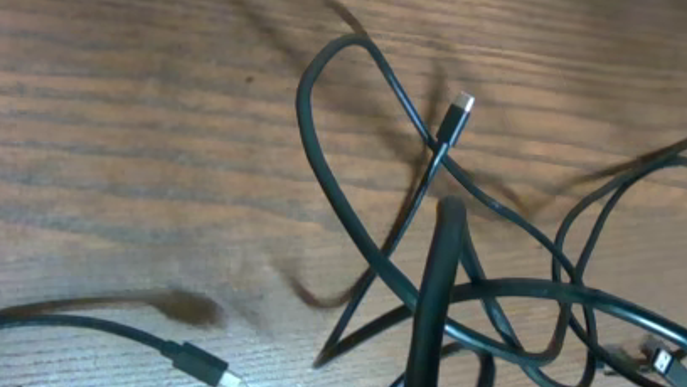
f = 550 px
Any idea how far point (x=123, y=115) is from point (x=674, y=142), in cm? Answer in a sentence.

The estimated distance from point (x=674, y=142) to point (x=123, y=115) is 32.1 centimeters.

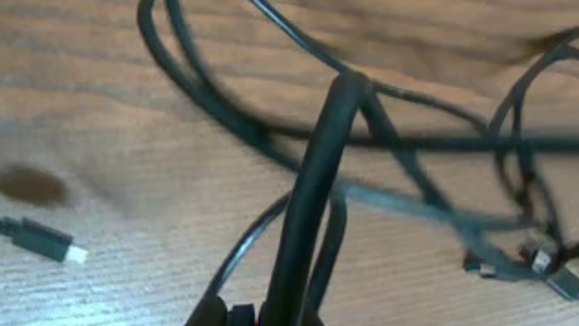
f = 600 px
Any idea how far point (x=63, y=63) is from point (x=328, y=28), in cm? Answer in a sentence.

The estimated distance from point (x=328, y=28) to point (x=63, y=63) is 12.6 centimeters.

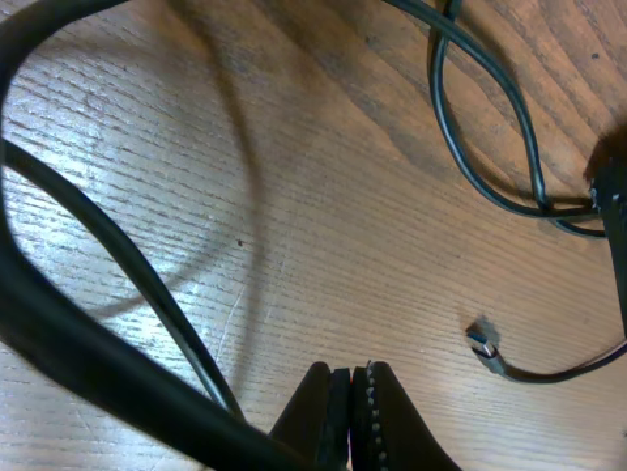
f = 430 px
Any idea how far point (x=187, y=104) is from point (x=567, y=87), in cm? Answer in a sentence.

The estimated distance from point (x=567, y=87) to point (x=187, y=104) is 14.5 centimeters.

